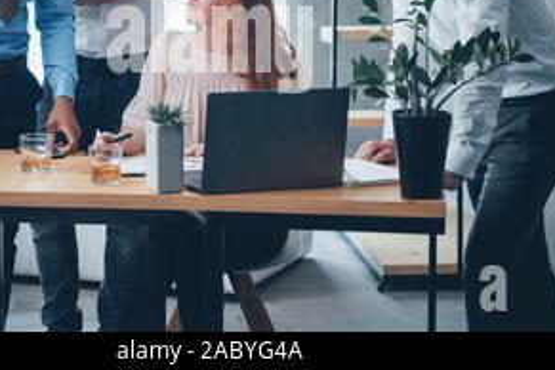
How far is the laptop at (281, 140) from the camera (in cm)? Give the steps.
Opposite edges: (204, 143), (346, 137)
Real size ≈ 26.2 cm
Size in pixels = √((346 - 204)² + (143 - 137)²) = 142 px
Focal length ≈ 1080 px
Distance from the camera = focal length × real size / size in pixels = 1080 × 26.2 / 142 = 199.3 cm
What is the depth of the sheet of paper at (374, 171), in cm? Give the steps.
Opposite edges: (343, 171), (398, 171)
Real size ≈ 11.2 cm
Size in pixels = 398 - 343 = 55 px
Distance from the camera = focal length × real size / size in pixels = 1080 × 11.2 / 55 = 219.9 cm
